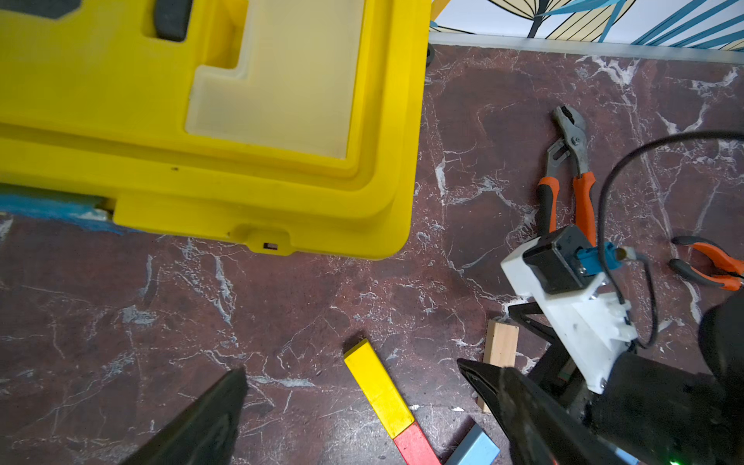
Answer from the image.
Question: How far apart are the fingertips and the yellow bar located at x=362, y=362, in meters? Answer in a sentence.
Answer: The distance separating the yellow bar located at x=362, y=362 from the fingertips is 0.188 meters.

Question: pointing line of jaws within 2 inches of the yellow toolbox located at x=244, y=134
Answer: no

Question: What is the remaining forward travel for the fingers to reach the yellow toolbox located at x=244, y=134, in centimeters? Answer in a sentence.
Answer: Projected onto the approach axis, the distance from the fingertips to the yellow toolbox located at x=244, y=134 comes to 5.5 centimeters.

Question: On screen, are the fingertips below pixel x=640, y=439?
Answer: No.

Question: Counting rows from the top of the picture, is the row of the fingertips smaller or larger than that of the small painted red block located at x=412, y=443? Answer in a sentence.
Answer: The row number is smaller for the fingertips.

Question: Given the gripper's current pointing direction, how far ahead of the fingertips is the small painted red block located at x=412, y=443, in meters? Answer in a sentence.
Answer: Counting only the direction the gripper points, the small painted red block located at x=412, y=443 is ahead of the jaw tips by 0.084 meters.

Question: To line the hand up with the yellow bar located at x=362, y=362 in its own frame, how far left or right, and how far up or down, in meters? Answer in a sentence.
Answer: To line the gripper up with the yellow bar located at x=362, y=362 in its own frame, it should move 0.009 meters left and 0.144 meters down.

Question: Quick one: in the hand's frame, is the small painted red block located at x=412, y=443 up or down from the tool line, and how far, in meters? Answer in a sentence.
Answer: In the gripper's own frame, the vertical correction needed to align with the small painted red block located at x=412, y=443 is 0.212 meters down.

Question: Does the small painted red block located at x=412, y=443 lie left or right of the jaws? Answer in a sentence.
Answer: To center on the small painted red block located at x=412, y=443, the arm must translate right.

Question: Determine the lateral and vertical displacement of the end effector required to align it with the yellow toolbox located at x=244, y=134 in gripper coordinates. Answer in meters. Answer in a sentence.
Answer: The alignment correction needed for the yellow toolbox located at x=244, y=134 in gripper coordinates is 0.054 meters left and 0.073 meters up.

